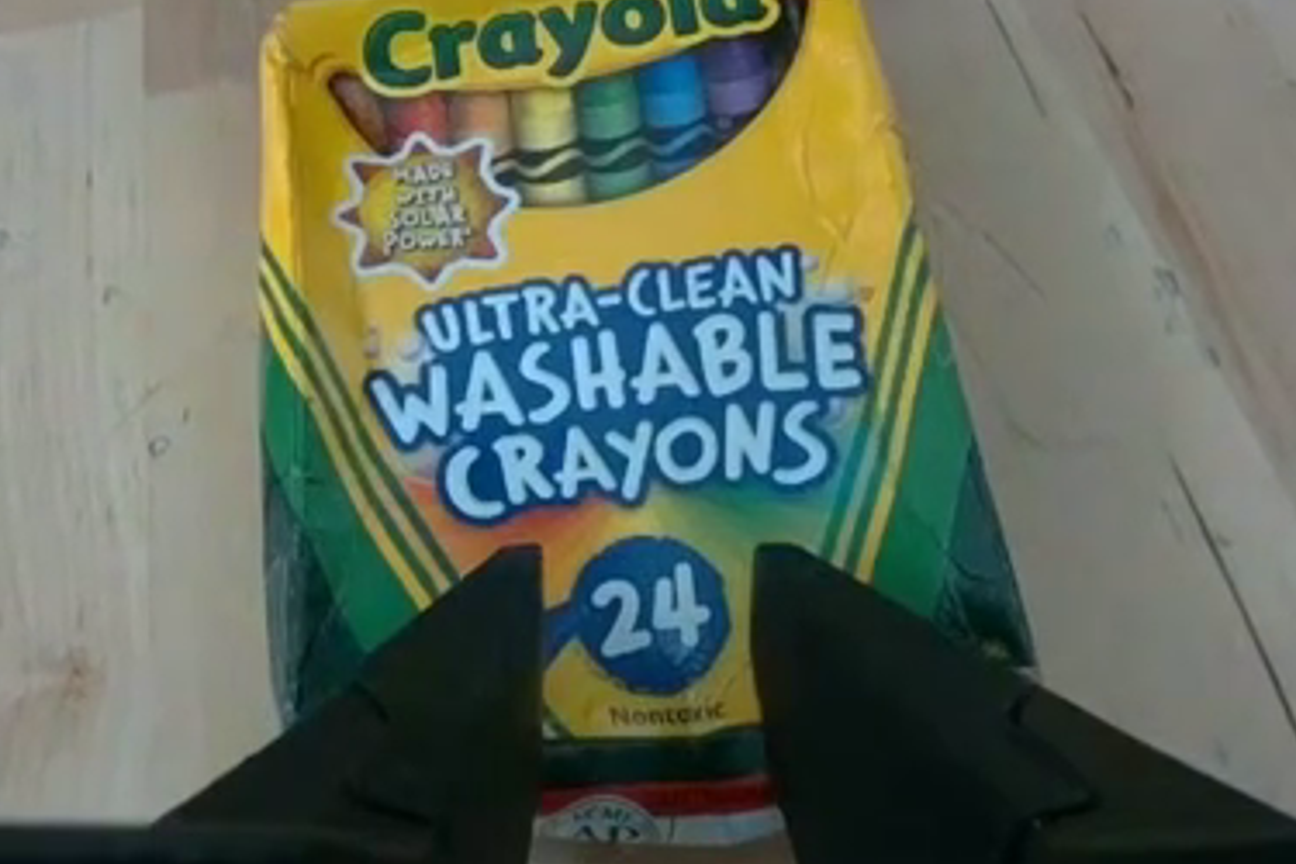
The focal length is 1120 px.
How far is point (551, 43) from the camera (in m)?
0.138
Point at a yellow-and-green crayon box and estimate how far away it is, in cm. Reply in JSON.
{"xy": [616, 364], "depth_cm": 12.2}
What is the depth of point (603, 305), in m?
0.125
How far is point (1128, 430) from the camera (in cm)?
13.6
